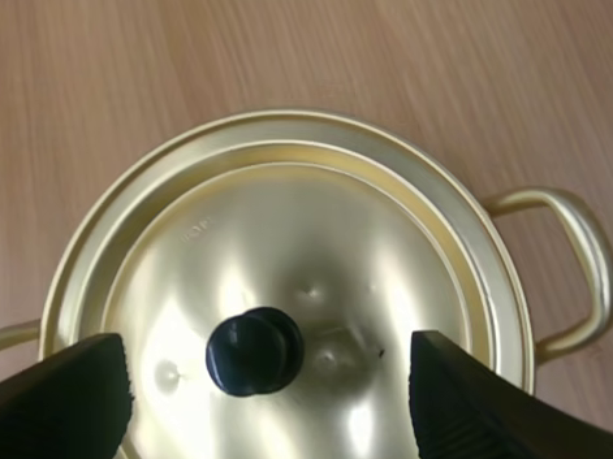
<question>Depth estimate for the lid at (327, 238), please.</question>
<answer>Around 0.180 m</answer>
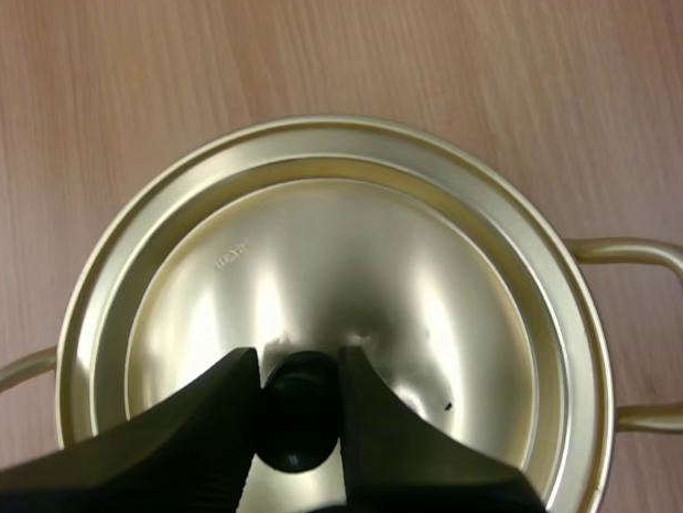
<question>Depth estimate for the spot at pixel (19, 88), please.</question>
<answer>Around 0.235 m</answer>
